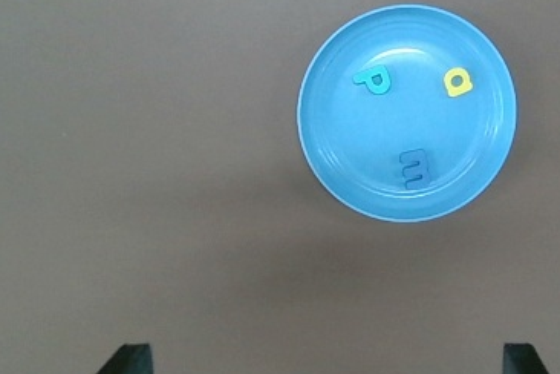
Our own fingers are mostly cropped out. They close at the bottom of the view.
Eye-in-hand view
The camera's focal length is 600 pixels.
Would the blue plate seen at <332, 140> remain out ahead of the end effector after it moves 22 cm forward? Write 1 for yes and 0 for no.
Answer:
1
